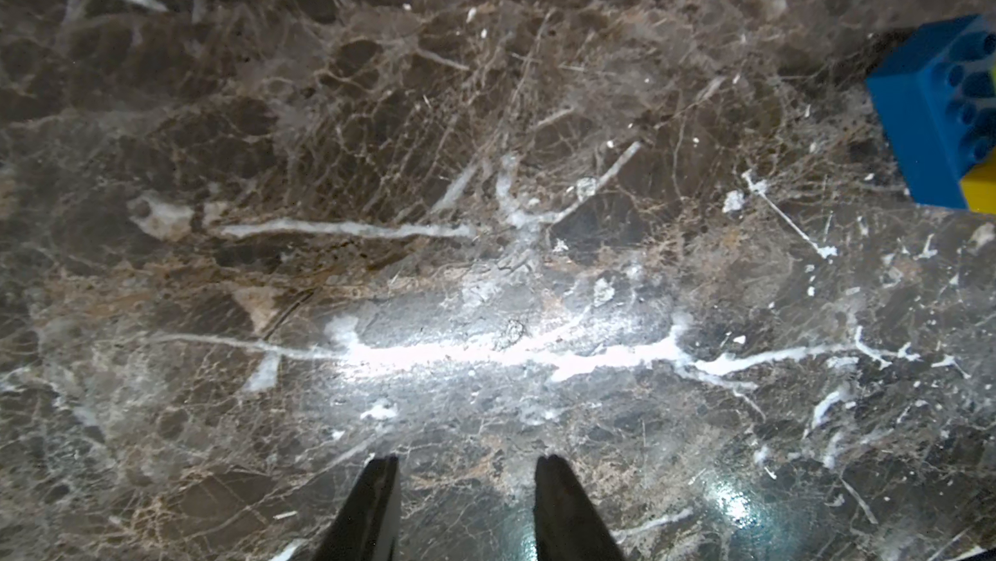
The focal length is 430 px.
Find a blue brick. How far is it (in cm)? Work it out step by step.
Position in the image: (931, 85)
Opposite edges: (928, 24), (946, 206)
Size in pixels = √((946 − 928)² + (206 − 24)²) = 183 px
True size ≈ 6.8 cm
Depth = focal length × true size / size in pixels = 430 × 6.8 / 183 = 16.0 cm
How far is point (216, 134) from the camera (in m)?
0.13
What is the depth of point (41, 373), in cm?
13.0
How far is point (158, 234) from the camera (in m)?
0.13
